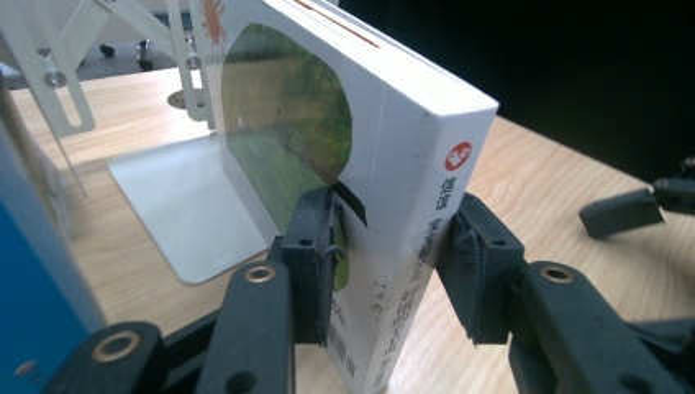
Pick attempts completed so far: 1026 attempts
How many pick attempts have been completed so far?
1026 attempts

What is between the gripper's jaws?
A white book

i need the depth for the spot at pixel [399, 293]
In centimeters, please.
Around 9.1 cm

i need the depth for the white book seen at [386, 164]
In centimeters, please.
Around 7.6 cm

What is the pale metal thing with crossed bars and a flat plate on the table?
A bookend or book stand

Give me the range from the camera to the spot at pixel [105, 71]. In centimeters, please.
Around 175.6 cm

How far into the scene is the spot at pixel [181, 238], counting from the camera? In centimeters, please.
Around 19.7 cm

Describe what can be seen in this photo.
A dark gripper reaches in over a light wooden tabletop, with a white book between its jaws. Behind it are a metal stand with crossed bars and a flat plate, and something blue is at the left edge. Another dark, jointed piece is visible on the right.

